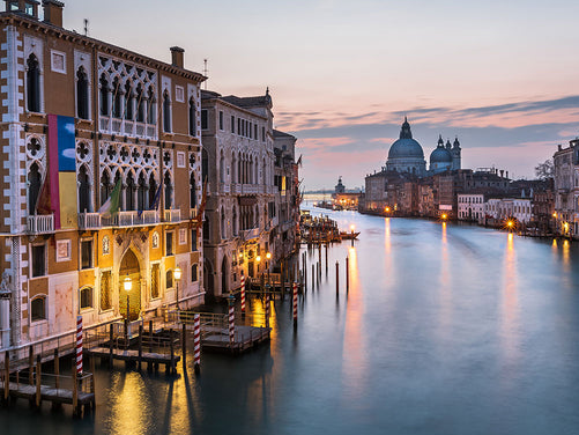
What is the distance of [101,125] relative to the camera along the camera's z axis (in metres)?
23.4

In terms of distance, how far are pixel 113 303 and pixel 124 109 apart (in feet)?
24.0

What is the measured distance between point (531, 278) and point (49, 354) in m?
35.0

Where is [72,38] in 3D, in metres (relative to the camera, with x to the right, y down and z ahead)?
(-7.33, -6.03, 21.91)

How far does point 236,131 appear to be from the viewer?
35550 millimetres

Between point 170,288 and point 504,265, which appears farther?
point 504,265

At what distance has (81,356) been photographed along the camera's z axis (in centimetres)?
1899

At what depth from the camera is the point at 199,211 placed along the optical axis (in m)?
29.8

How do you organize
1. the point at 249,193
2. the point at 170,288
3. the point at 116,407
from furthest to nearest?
the point at 249,193
the point at 170,288
the point at 116,407

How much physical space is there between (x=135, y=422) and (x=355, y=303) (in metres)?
20.3

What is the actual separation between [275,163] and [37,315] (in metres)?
33.2

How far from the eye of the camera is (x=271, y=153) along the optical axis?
143 feet

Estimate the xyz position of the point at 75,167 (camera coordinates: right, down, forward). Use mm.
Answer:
(-7194, -1697, 21934)

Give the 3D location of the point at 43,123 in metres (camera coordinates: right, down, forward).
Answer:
(-7.88, -3.02, 20.86)

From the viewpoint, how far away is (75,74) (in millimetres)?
22296

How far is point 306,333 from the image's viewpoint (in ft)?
89.4

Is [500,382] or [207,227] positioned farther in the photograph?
[207,227]

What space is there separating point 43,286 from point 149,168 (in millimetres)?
7209

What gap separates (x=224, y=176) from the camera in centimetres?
3355

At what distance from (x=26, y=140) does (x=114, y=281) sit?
21.4ft

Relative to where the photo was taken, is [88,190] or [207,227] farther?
[207,227]

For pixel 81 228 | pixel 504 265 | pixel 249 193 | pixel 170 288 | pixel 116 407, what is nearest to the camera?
pixel 116 407

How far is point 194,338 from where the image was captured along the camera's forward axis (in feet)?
68.0
